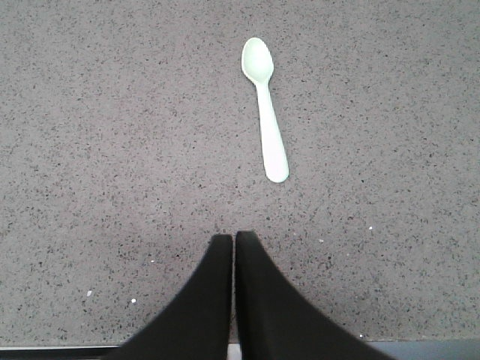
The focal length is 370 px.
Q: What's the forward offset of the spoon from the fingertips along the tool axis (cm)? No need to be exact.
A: 25cm
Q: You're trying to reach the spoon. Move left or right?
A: right
